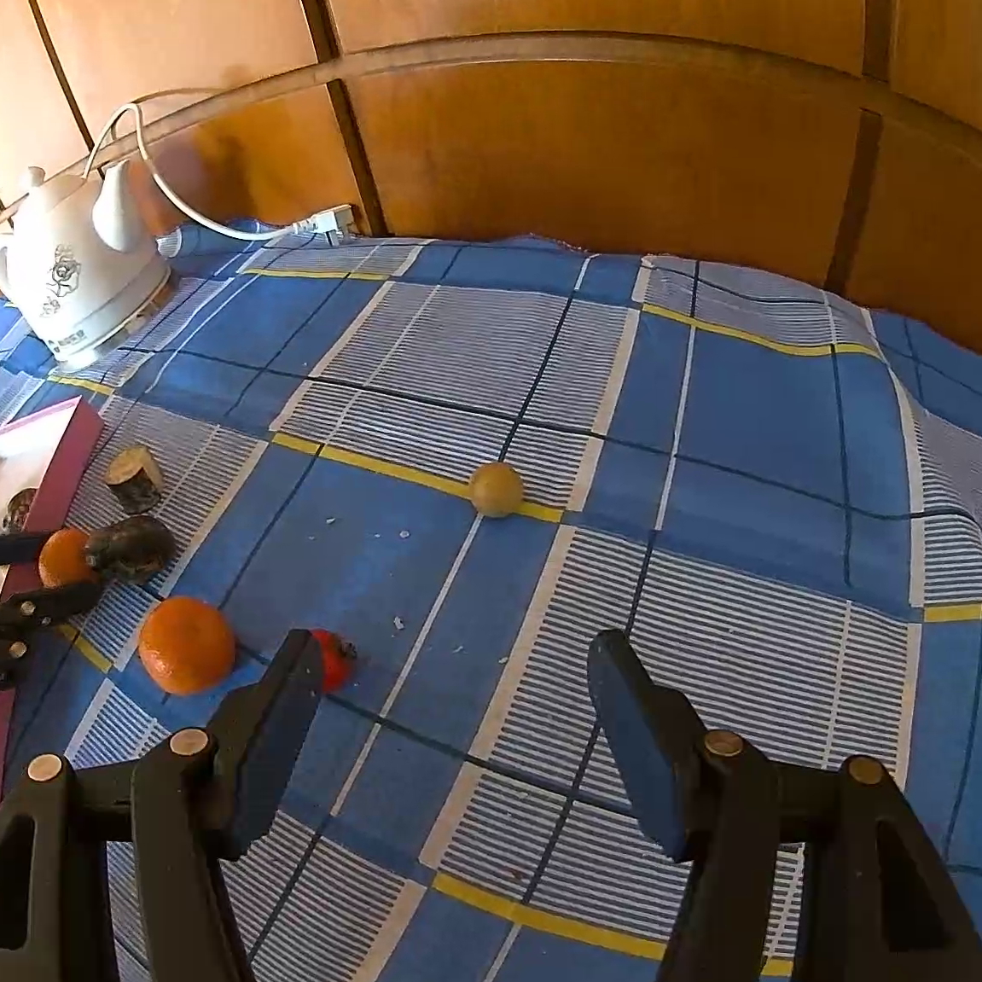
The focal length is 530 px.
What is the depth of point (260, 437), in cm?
28.6
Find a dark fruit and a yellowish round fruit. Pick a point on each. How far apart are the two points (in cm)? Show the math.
Dark fruit: at (131, 548), depth ≈ 21.6 cm
Yellowish round fruit: at (496, 488), depth ≈ 22.2 cm
Gap across the image ≈ 17.4 cm
Depth gap = 22.2 - 21.6 = 0.6 cm
Total distance = sqrt(gap across the image^2 + depth gap^2) = sqrt(17.4^2 + 0.6^2) = 17.4 cm
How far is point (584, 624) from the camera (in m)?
0.197
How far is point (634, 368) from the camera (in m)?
0.269
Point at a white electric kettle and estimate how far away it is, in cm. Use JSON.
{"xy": [78, 277], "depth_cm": 33.5}
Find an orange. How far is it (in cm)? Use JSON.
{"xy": [63, 556], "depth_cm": 21.7}
